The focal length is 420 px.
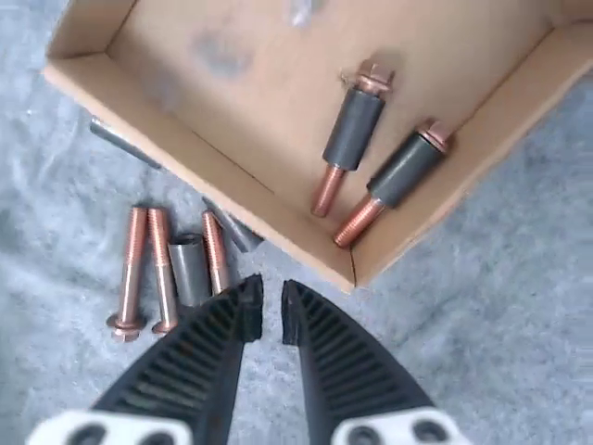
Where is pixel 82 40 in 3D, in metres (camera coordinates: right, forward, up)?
(-0.083, 0.166, 0.071)

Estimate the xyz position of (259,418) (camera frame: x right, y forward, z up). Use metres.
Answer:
(-0.021, 0.263, -0.125)

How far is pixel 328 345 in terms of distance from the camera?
0.102 m

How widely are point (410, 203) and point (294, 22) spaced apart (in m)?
0.094

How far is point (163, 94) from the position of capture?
0.192 metres

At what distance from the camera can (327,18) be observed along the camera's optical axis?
17.9 cm

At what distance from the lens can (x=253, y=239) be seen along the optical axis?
20.6 centimetres

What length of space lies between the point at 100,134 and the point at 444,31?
0.160 meters

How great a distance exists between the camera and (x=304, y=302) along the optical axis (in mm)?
122

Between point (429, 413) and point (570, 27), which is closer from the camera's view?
point (429, 413)

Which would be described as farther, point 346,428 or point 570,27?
point 570,27

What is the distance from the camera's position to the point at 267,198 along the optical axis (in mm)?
195

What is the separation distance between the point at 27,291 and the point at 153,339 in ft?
0.245

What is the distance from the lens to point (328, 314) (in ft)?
0.374

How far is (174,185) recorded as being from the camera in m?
0.211

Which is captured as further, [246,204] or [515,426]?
[515,426]

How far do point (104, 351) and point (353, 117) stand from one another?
0.198 m

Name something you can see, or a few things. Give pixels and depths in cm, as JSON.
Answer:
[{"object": "dark sleeve", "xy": [353, 126], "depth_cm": 17.9}, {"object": "cardboard box", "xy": [185, 162], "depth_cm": 17.0}]
